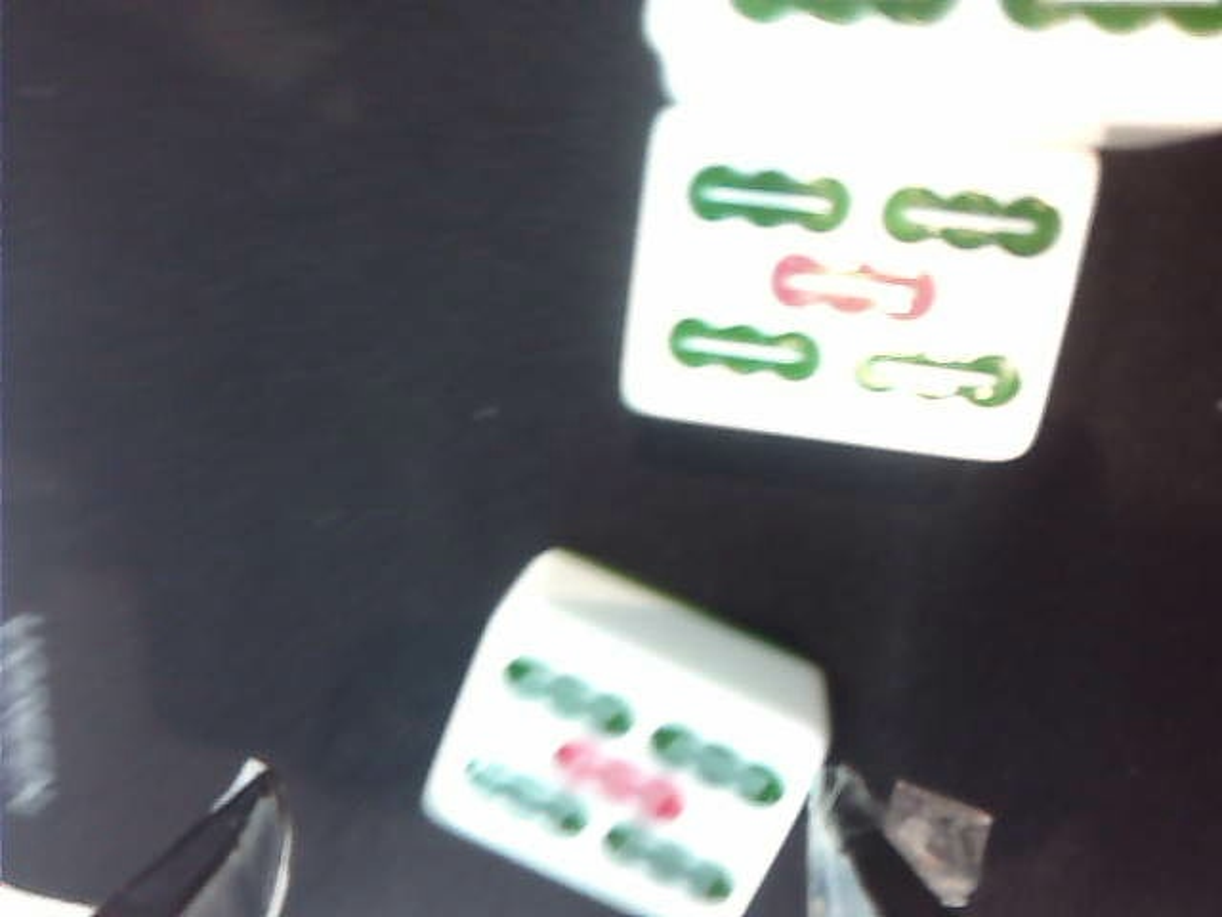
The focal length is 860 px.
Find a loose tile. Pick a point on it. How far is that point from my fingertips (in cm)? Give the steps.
Where the fingertips would meet: at (542, 808), depth: about 9.5 cm
Loose tile: at (627, 751), depth: about 10.9 cm
Forward = object depth - fingertip depth = 10.9 - 9.5 = 1.4 cm
Right of the fingertips: about 0.9 cm
Down from the fingertips: about -0.1 cm
Straight-line distance = sqrt(forward^2 + right^2 + down^2) = sqrt(1.4^2 + 0.9^2 + (-0.1)^2) = 1.7 cm
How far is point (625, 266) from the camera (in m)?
0.115
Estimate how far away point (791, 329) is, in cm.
9.3
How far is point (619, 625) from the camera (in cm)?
11.1
